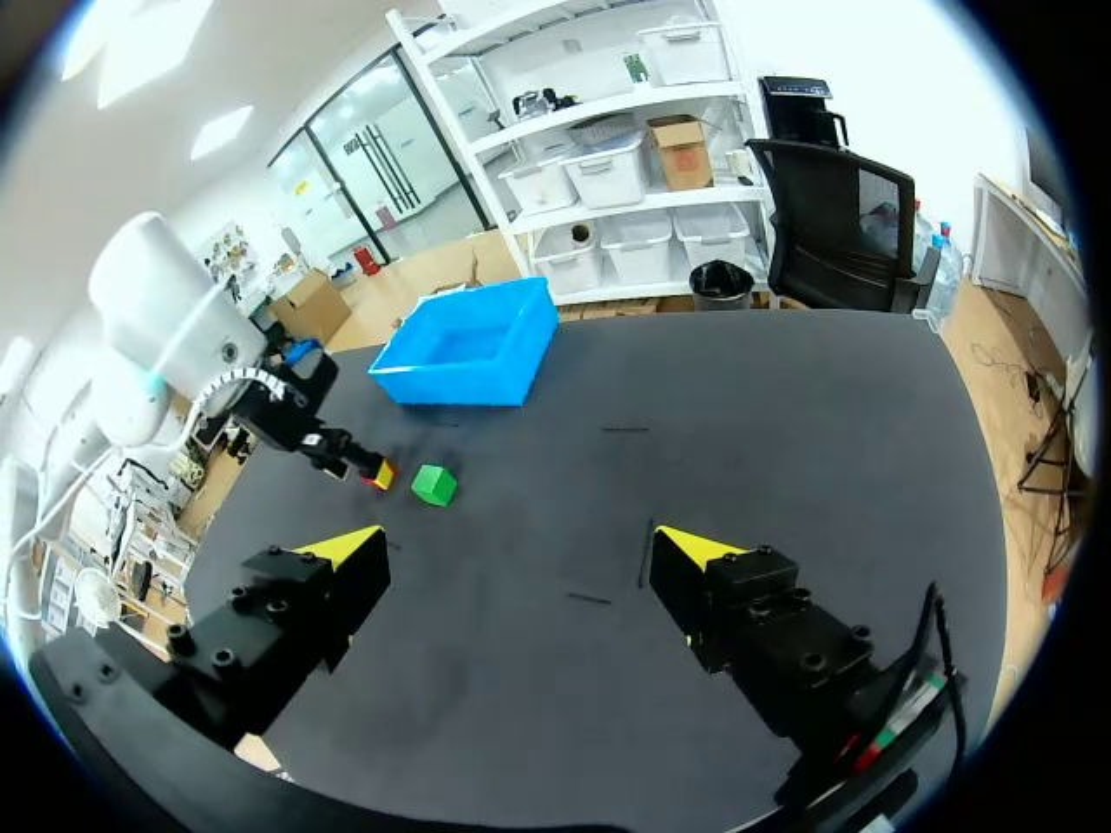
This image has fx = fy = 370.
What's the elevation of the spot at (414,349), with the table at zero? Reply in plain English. Its height is 3.4 cm.
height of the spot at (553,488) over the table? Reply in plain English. It's 0.0 cm up.
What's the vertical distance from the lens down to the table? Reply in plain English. It's 27.5 cm up.
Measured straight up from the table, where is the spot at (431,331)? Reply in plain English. It's 2.8 cm up.
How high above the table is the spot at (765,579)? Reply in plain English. It's 18.7 cm up.
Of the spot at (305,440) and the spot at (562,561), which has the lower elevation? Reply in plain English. The spot at (562,561) is lower.
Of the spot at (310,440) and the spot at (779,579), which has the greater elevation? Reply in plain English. The spot at (779,579) is higher.
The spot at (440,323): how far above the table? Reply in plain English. It's 3.0 cm up.
